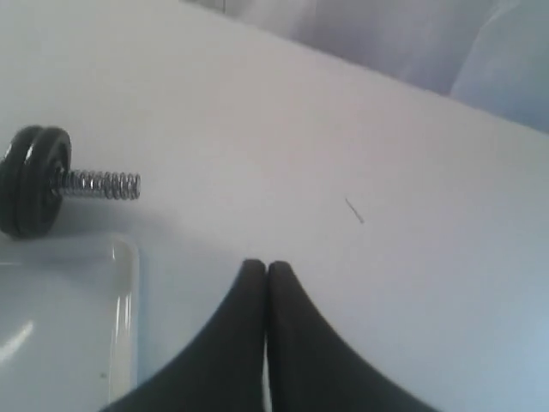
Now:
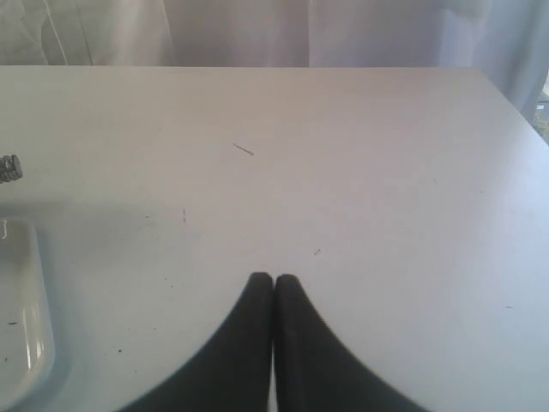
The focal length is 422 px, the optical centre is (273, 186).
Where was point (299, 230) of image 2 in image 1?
[408, 380]
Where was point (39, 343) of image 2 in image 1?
out of view
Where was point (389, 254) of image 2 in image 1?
out of view
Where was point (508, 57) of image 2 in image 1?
out of view
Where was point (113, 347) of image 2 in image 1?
out of view
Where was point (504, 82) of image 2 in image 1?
out of view
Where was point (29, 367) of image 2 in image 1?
out of view
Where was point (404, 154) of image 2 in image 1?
[547, 304]
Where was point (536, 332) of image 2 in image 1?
out of view
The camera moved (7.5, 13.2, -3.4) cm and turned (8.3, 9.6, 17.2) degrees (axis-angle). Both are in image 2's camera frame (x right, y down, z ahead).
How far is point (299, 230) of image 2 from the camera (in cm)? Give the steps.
Match in image 1: (408, 380)
Lens distortion: small
Without the rotation = (408, 380) rotated by (-8.3, -9.6, -17.2) degrees = (402, 406)
Shift in y = 406 - 230 = 176 px
Pixels from centre = 406 - 186 = 220 px
Depth = (focal length · move down - pixels from centre · move ahead) / shift = (422 · 13.2 - 220 · (-3.4)) / 176 = (5570.4 - (-748)) / 176 = 6318.4 / 176 = 35.9 cm
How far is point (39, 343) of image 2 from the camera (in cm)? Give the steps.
Match in image 1: out of view, so can't triangulate
Depth ≈ 28.2 cm
